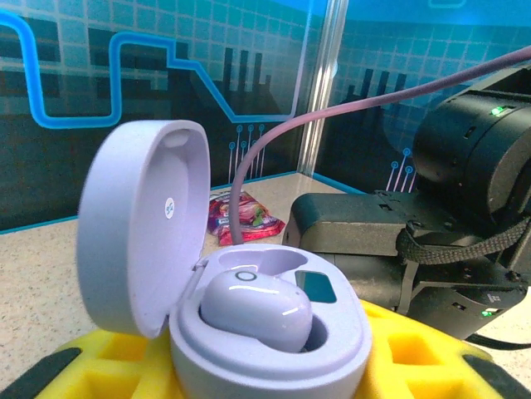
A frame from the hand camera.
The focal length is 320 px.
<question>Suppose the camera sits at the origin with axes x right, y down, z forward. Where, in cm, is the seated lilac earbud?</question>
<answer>(-0.3, 1.8, 5.5)</answer>
